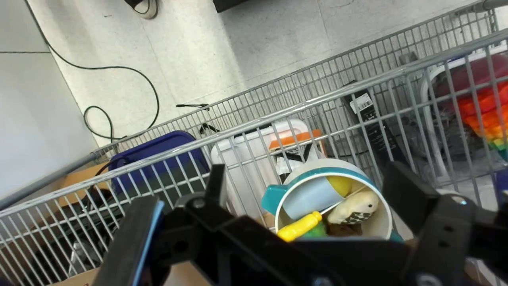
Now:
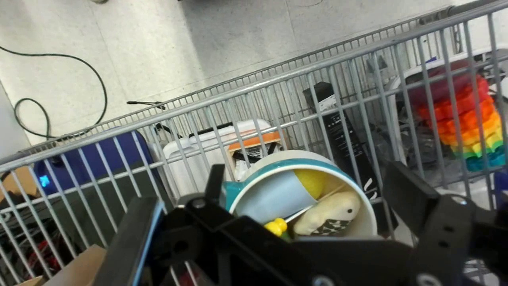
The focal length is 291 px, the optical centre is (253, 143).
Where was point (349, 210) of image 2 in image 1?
[369, 205]
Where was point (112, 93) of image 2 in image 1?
[162, 98]
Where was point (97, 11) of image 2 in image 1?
[147, 26]
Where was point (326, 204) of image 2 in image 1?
[352, 200]
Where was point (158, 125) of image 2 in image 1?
[205, 125]
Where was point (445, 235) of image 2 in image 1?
on the gripper
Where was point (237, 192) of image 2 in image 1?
[283, 193]
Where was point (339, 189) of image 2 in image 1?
[362, 189]
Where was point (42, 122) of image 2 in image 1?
[106, 125]
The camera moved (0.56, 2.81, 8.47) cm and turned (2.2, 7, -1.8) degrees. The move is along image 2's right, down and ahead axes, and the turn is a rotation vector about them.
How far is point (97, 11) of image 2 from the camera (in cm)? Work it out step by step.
In image 1: (147, 26)
Lens distortion: small
Without the rotation = (147, 26) rotated by (-2.2, -7, 1.8) degrees = (110, 29)
Shift in y = 29 - 11 = 18 px
Pixels from centre = 29 - 143 = -114 px
Depth = (focal length * move down - pixels from centre * move ahead) / shift = (291 * 2.81 - (-114) * 8.47) / 18 = (817.71 - (-965.58)) / 18 = 1783.29 / 18 = 99.1 cm
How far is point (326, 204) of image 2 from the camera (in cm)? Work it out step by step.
In image 1: (352, 200)
Lens distortion: small
Without the rotation = (352, 200) rotated by (-2.2, -7, 1.8) degrees = (312, 212)
Shift in x = 312 - 326 = -14 px
Pixels from centre = 312 - 253 = 59 px
Depth = (focal length * move right - pixels from centre * move ahead) / shift = (291 * 0.56 - 59 * 8.47) / (-14) = (162.96 - 499.73) / (-14) = -336.77 / (-14) = 24.1 cm
